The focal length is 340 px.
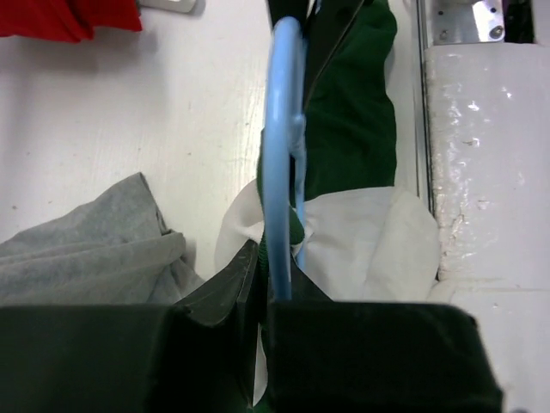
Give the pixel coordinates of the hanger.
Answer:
[279,155]

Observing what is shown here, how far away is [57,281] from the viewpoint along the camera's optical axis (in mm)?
191

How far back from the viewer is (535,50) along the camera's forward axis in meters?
0.388

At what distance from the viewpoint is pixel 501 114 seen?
1.242 ft

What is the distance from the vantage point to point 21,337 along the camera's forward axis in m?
0.033

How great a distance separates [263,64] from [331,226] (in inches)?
8.88

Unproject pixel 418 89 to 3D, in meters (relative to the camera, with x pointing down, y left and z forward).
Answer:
(-0.143, -0.167, 0.393)

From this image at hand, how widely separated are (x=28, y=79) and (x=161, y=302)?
347mm

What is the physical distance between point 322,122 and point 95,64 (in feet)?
1.005

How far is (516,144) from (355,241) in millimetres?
224

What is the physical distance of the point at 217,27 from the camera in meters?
0.423

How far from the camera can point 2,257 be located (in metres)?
0.390

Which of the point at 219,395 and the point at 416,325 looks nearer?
the point at 416,325

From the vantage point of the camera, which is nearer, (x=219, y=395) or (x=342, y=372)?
(x=342, y=372)

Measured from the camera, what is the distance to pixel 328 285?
30.8 cm

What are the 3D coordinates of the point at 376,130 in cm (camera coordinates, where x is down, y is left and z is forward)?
(-8.6, -10.6, 35.8)

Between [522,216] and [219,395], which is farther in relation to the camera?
[522,216]

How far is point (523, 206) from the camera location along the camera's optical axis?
36.1cm
